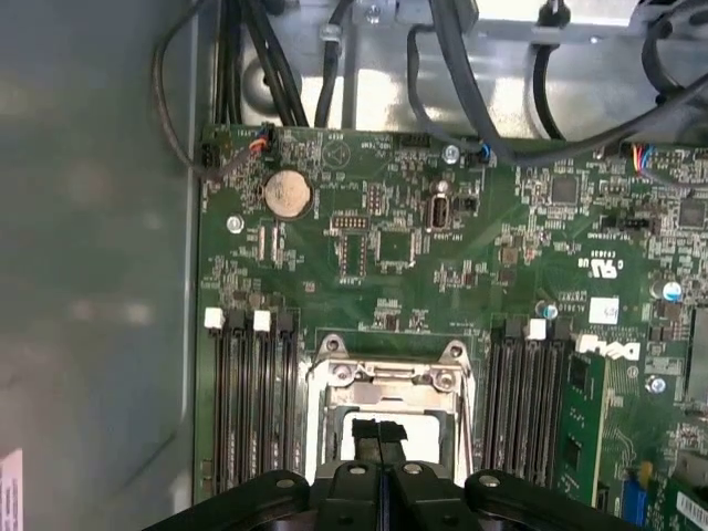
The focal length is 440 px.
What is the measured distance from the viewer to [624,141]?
0.18 meters

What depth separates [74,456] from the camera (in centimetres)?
12.1

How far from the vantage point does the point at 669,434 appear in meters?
0.20

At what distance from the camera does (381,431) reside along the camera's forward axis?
150mm

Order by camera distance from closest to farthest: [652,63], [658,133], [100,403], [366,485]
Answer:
[366,485] → [100,403] → [652,63] → [658,133]

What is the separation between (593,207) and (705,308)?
69 mm

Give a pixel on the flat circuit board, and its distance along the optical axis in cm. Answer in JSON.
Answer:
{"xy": [498, 282], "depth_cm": 20.0}

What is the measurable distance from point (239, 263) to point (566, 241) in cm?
15.0

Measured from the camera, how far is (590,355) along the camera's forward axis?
179 millimetres

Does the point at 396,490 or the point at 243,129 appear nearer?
the point at 396,490

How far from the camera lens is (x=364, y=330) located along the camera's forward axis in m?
0.20

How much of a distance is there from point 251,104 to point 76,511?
0.18 metres

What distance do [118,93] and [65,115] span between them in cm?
2.9

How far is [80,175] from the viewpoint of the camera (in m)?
0.12

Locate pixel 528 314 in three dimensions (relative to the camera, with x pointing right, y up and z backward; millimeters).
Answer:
(80, -20, -201)

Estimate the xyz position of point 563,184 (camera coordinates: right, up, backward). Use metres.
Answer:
(0.095, 0.039, -0.197)

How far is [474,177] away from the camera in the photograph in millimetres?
197

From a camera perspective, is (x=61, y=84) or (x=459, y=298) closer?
(x=61, y=84)
